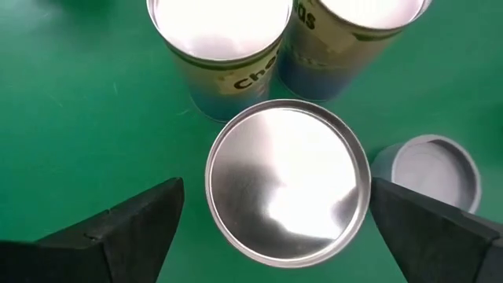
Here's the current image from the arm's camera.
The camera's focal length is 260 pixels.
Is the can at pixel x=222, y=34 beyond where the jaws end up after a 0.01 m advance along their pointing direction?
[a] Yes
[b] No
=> [a]
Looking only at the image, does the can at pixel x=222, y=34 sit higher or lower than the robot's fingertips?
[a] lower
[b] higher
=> [b]
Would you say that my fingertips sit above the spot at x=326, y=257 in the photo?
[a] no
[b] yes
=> [b]
